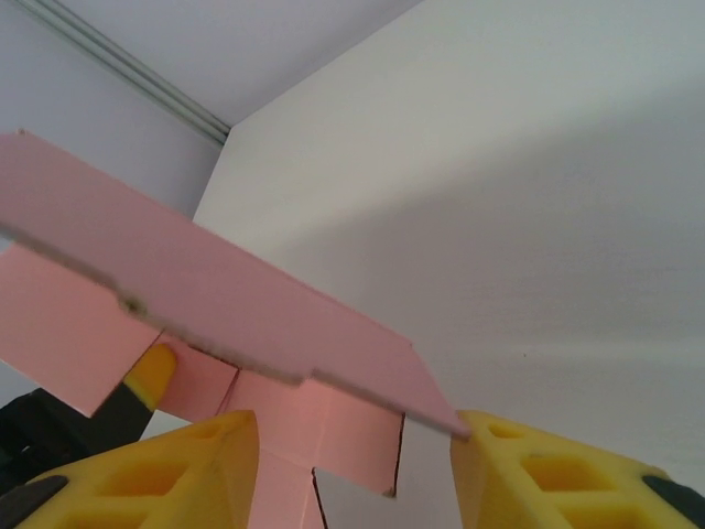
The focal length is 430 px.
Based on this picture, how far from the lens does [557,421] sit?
0.208 m

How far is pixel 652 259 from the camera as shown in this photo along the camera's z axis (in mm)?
210

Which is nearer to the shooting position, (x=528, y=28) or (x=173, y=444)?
(x=173, y=444)

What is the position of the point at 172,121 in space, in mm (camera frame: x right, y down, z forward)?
(-331, -259, 778)

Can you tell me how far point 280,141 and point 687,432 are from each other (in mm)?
551

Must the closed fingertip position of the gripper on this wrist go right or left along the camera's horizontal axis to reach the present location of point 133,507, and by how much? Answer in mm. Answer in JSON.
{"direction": "left", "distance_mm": 31}

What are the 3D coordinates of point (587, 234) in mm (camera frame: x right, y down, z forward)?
(130, -17, 239)

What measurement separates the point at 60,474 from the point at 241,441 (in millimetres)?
29

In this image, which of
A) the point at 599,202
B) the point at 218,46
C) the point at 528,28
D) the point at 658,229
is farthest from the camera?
the point at 218,46

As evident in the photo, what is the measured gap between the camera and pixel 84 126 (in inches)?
26.83

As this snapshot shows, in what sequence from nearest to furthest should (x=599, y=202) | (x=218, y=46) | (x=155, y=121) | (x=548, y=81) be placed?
(x=599, y=202), (x=548, y=81), (x=218, y=46), (x=155, y=121)

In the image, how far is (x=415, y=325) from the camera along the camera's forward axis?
0.972ft

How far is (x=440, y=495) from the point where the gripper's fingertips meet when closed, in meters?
0.172

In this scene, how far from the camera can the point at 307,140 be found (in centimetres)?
54.7

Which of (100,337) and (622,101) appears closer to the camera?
(100,337)

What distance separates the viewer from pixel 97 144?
0.693 metres

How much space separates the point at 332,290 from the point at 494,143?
0.177 metres

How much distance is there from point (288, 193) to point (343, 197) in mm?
115

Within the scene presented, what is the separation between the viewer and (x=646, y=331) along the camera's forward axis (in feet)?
0.653

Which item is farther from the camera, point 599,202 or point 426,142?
point 426,142

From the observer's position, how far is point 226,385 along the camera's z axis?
0.823ft

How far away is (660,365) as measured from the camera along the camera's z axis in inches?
7.47

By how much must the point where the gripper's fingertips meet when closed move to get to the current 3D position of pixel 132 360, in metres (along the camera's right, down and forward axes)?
(-0.063, -0.009, 0.026)

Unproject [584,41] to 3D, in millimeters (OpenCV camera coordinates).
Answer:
(163, -158, 302)

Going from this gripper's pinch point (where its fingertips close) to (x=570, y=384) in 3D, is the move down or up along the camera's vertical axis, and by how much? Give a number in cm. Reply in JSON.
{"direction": "down", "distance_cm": 2.4}

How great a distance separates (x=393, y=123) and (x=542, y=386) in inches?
11.55

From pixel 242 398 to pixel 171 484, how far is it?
0.553 feet
